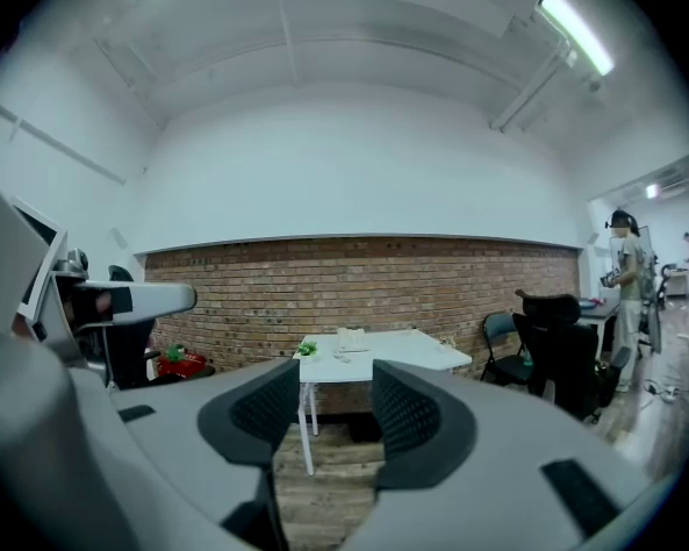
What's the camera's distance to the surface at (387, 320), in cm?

approximately 121.5 centimetres

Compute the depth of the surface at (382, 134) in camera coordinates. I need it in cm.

approximately 117.7 centimetres

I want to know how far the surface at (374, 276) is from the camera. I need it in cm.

approximately 123.4 centimetres

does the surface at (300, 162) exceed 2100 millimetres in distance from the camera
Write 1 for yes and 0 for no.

0

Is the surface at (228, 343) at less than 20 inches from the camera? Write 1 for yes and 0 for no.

0

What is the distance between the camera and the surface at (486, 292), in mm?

approximately 1277 millimetres

